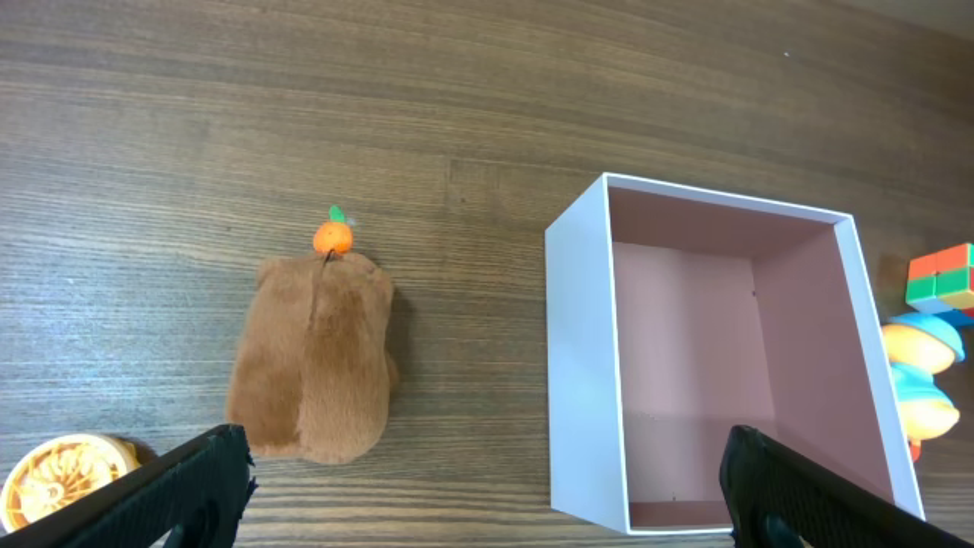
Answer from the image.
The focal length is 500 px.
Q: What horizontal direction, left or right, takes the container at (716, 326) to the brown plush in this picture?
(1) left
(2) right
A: 1
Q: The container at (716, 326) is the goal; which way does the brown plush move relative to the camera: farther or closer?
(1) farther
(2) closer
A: 1
